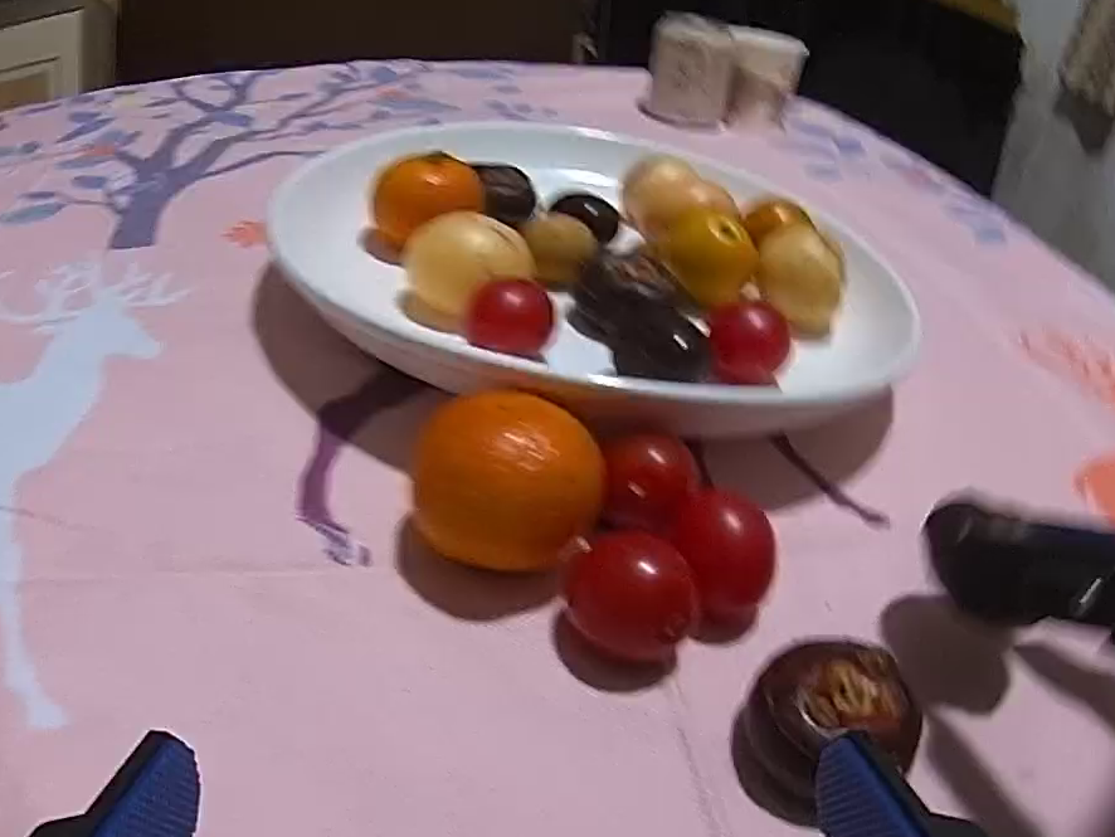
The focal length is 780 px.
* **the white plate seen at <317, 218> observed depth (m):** 0.287
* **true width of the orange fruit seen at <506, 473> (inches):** 1.8
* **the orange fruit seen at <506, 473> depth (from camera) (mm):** 172
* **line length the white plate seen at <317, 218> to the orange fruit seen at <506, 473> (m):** 0.178
